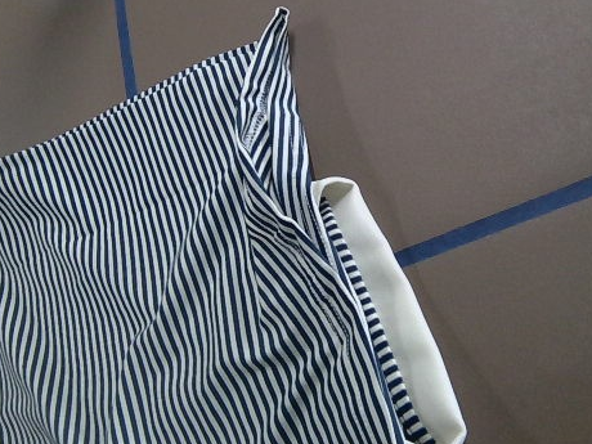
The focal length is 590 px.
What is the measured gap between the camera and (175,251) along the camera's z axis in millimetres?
397

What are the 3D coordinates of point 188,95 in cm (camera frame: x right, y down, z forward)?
(-7.4, -8.7, 42.0)

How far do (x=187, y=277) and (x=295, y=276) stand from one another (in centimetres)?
7.6

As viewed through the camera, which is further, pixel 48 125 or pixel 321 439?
pixel 48 125

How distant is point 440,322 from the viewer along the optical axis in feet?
1.00

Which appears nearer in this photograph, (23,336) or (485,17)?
(485,17)

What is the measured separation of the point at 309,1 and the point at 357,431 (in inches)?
11.21

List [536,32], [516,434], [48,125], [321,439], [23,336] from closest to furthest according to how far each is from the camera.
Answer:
1. [516,434]
2. [321,439]
3. [536,32]
4. [23,336]
5. [48,125]

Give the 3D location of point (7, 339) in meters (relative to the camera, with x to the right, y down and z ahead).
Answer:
(-0.203, 0.083, 0.430)

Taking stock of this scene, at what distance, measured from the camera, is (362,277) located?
12.69 inches

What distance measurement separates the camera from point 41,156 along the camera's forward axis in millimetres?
462

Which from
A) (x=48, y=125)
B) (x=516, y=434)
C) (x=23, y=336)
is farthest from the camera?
(x=48, y=125)

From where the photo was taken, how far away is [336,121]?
1.229ft

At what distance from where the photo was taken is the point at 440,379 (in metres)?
0.28

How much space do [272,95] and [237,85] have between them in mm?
42

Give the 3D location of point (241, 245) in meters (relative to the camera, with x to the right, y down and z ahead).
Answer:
(-0.034, 0.015, 0.375)

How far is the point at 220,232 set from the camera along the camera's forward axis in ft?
1.24

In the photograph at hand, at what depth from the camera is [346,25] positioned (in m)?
0.39

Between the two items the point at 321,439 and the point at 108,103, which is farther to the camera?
the point at 108,103

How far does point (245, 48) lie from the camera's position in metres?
0.42

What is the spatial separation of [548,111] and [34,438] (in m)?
0.37

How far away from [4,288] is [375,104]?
1.010ft

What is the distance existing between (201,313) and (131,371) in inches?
2.26
